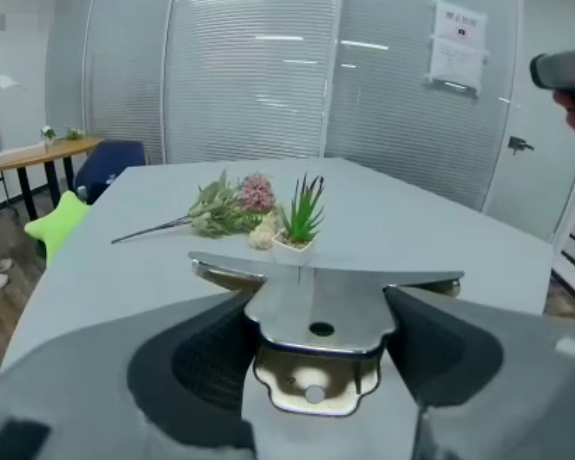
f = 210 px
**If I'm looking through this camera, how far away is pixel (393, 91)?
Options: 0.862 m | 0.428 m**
0.862 m

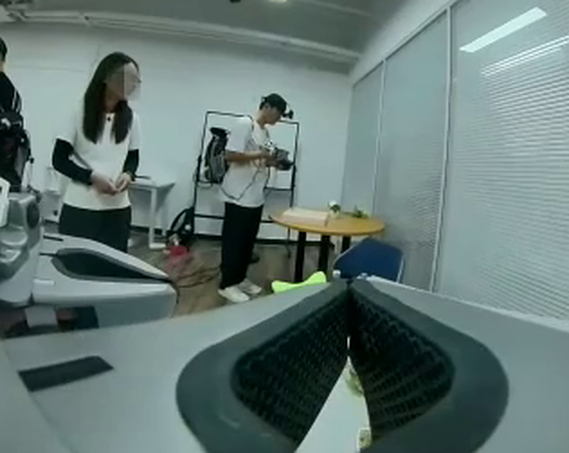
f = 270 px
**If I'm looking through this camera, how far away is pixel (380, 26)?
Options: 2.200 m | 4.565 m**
2.200 m

